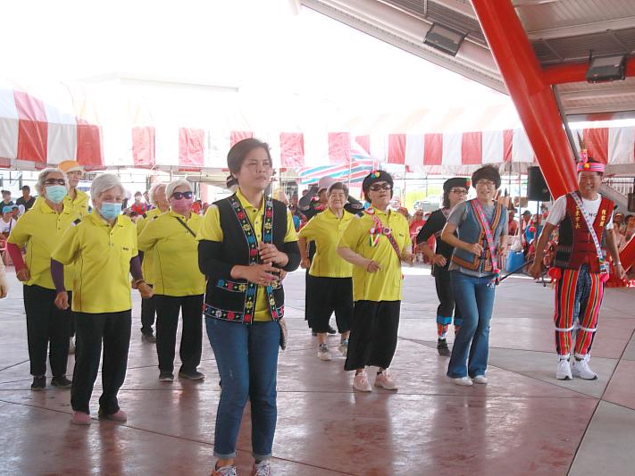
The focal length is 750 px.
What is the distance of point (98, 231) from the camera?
5088mm

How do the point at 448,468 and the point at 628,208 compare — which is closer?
the point at 448,468

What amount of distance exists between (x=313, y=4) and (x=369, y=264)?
11398 mm

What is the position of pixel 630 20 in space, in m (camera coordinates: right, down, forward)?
(4.60, -3.18, 10.96)

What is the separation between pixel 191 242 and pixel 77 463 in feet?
8.04

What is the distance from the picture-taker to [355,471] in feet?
13.8

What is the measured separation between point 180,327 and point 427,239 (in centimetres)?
398

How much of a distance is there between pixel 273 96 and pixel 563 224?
560 inches

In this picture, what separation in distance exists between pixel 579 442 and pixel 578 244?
212 cm

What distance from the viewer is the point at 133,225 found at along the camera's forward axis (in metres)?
5.43

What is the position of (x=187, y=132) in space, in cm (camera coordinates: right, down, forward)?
(-325, -263, 1870)

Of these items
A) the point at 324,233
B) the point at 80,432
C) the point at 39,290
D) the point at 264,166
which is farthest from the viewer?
the point at 324,233

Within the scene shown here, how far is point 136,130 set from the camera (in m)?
17.8

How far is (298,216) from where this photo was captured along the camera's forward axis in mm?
17689

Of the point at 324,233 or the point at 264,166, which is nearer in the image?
the point at 264,166

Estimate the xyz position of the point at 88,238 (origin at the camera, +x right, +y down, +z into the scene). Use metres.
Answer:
(-1.54, 0.01, 5.06)

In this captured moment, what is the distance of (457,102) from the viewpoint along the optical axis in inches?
878

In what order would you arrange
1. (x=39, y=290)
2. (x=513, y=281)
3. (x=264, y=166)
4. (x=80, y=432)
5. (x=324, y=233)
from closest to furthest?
1. (x=264, y=166)
2. (x=80, y=432)
3. (x=39, y=290)
4. (x=324, y=233)
5. (x=513, y=281)

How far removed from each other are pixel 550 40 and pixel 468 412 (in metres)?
8.45

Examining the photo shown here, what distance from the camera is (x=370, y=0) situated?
46.9 ft

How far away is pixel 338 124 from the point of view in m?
20.1

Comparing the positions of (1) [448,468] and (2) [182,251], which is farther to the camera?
(2) [182,251]

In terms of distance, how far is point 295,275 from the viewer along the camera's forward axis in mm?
17049
